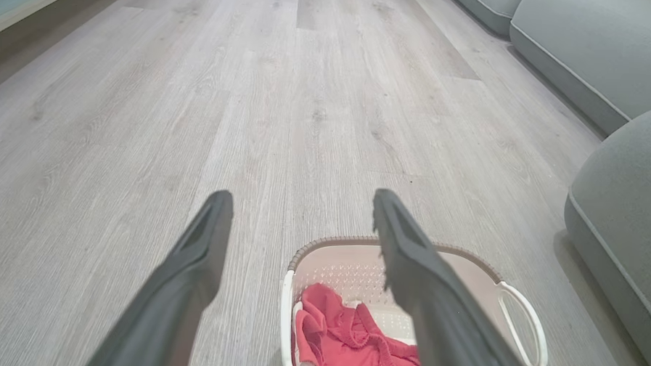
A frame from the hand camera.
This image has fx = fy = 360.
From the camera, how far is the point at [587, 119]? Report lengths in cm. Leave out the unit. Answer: 127.0
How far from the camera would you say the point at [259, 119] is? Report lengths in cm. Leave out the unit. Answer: 97.8
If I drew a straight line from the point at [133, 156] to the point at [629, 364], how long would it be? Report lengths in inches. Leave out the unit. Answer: 41.0
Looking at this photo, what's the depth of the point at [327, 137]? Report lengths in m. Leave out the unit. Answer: 0.963
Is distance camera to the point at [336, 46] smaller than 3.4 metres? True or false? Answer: True.
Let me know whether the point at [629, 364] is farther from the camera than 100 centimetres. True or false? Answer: False.
